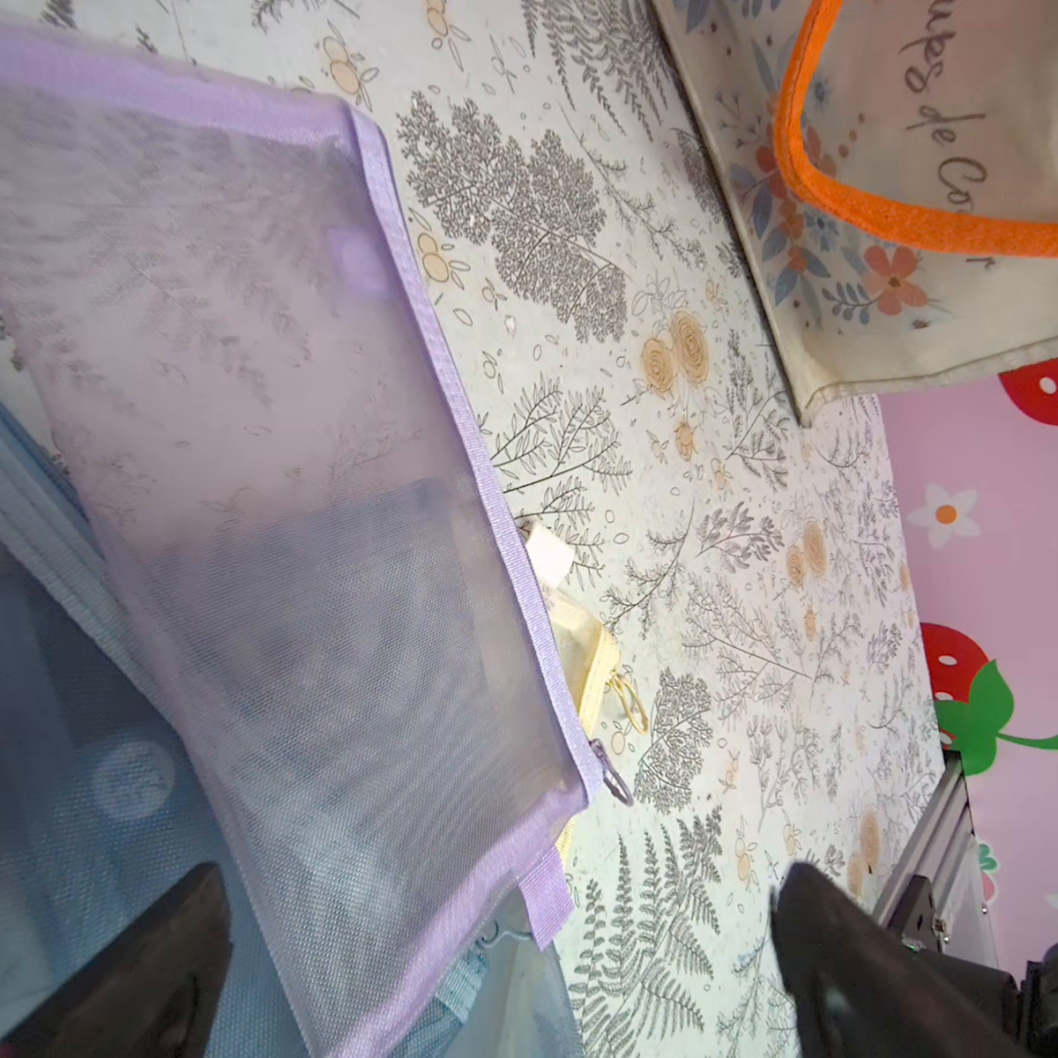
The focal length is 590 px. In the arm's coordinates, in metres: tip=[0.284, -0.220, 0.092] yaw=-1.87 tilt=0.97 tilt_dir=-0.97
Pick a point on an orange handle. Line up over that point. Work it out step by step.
Orange handle: at (912, 226)
Where the gripper would land: (307, 817)
Offset right in the picture ≈ 0.216 m
Offset up in the picture ≈ 0.222 m
Picture right, in the arm's axes = (cos(yaw), sin(yaw)) = (cos(-1.87), sin(-1.87)) = (-0.295, -0.956)
Picture up, in the arm's axes = (-sin(yaw), cos(yaw)) = (0.956, -0.295)
Move = offset right * picture right + offset up * picture up = 0.216 * (-0.295, -0.956) + 0.222 * (0.956, -0.295) = (0.149, -0.272) m
Target = tip + move = (0.284, -0.220) + (0.149, -0.272) = (0.433, -0.492) m
Distance to move = sqrt(0.149^2 + (-0.272)^2) = 0.310 m
Lined up to begin with (within 0.02 m)? 0.310 >= 0.02, so no
